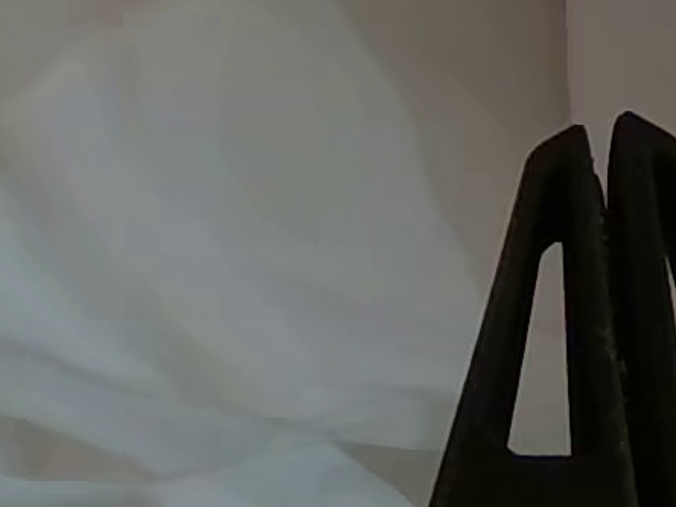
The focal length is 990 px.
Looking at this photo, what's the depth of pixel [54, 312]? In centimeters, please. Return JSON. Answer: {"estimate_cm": 20.5}
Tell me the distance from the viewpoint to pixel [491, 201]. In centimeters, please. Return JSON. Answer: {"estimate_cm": 21.0}
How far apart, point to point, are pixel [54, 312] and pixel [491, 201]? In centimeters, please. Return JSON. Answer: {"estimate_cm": 9.0}
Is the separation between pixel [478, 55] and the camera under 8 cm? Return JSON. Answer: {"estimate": false}
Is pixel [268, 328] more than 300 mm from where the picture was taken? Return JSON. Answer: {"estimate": false}
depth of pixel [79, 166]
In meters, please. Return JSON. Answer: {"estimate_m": 0.185}
